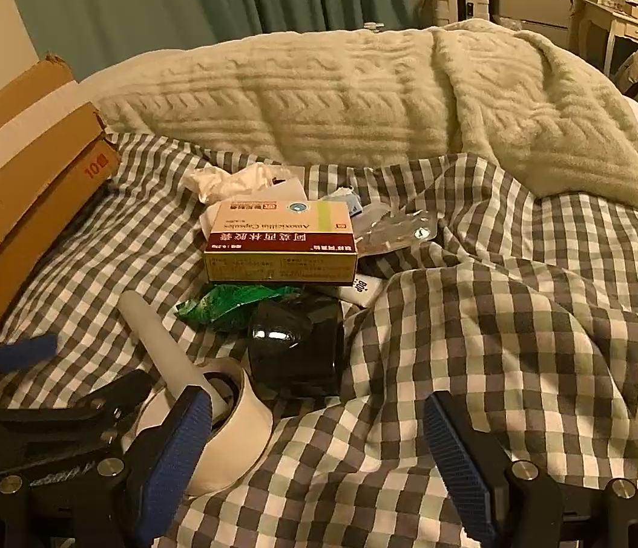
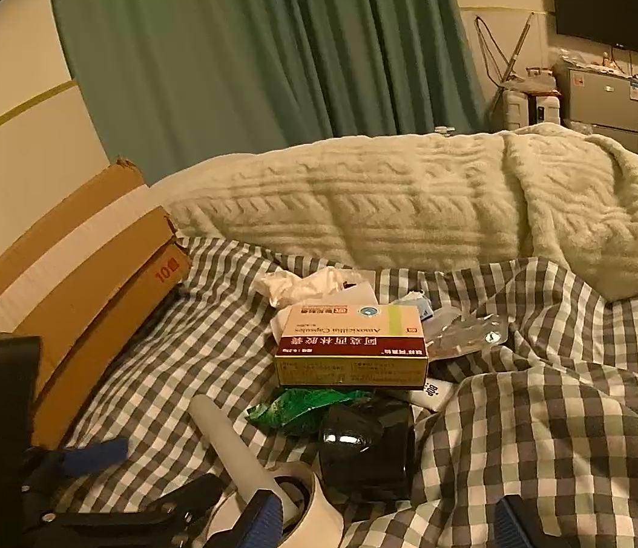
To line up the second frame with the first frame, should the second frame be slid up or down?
up
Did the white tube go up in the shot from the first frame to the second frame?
no
